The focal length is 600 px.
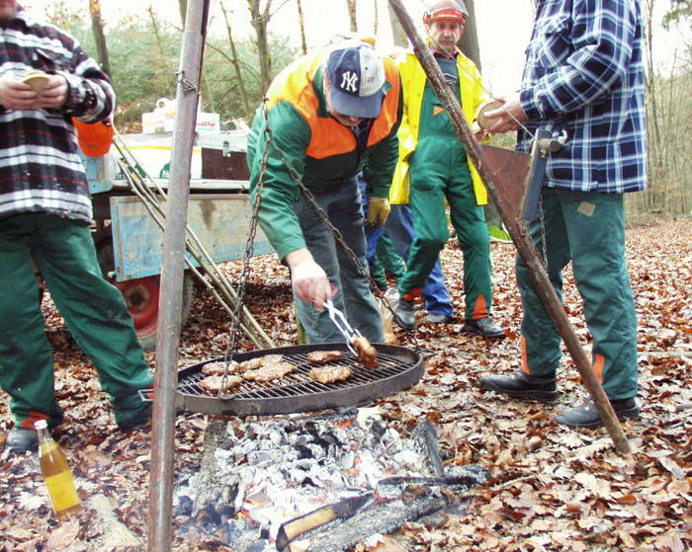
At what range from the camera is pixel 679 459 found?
8.41 ft

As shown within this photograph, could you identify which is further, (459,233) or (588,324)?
(459,233)

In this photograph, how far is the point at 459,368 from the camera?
4199 millimetres

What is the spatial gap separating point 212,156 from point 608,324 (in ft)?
15.0

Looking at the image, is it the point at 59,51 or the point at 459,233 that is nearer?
the point at 59,51

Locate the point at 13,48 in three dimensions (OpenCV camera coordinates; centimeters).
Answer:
(-159, -109, 285)

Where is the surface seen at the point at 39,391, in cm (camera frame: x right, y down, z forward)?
(-158, 60, 307)

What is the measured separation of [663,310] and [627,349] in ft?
10.7

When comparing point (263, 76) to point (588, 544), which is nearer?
point (588, 544)

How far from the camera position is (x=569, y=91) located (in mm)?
2623

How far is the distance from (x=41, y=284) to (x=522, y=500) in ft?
14.2

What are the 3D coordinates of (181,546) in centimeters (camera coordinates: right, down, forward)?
(-63, 104, 229)

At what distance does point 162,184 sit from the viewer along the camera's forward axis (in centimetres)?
541

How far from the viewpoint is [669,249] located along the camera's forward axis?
12.0 m

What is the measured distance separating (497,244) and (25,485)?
34.6 ft

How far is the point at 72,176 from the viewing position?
300cm

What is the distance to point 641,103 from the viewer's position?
2.72 m

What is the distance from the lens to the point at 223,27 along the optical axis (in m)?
15.7

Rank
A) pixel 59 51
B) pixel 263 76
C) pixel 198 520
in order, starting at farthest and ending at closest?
pixel 263 76 > pixel 59 51 > pixel 198 520

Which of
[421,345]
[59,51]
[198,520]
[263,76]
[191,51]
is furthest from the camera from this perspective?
[263,76]

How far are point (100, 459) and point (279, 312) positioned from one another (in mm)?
3505

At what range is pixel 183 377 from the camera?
2.62 meters

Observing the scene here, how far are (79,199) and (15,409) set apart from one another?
1142 mm
